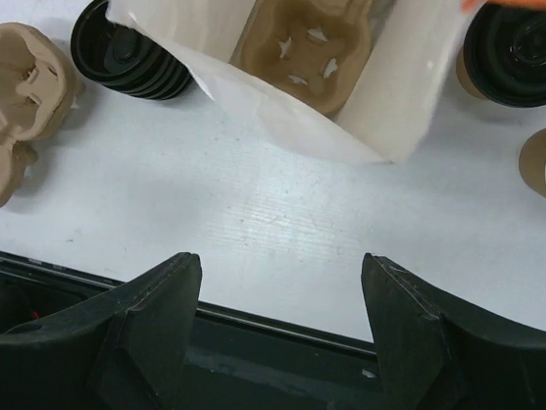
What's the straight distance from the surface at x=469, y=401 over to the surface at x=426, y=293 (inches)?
~1.4 inches

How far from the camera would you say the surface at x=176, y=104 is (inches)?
~16.6 inches

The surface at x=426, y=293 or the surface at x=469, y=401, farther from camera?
The surface at x=426, y=293

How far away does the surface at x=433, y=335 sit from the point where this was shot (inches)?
~3.0 inches

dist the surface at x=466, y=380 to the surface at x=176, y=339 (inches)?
~3.3 inches

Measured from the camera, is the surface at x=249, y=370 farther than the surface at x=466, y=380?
Yes

